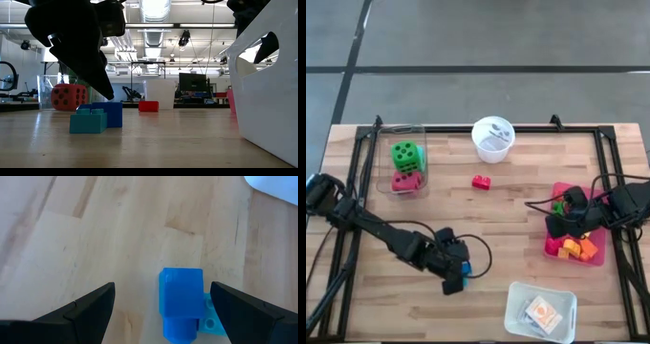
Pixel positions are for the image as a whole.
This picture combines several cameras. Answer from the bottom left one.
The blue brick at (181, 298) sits 1.7 cm from the gripper's fingertips.
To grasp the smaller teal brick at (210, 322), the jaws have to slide right.
